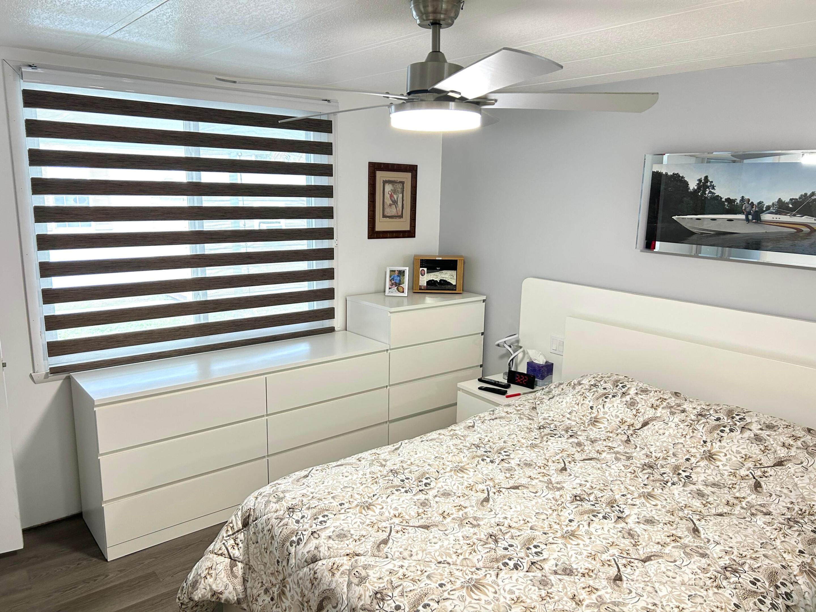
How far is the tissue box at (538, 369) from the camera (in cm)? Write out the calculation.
Edges: (526, 369), (553, 369)
True size ~ 16.3 cm
Size in the image = 553 - 526 = 27 px
Focal length ~ 610 px
Depth = focal length * true size / size in the image = 610 * 16.3 / 27 = 368.3 cm
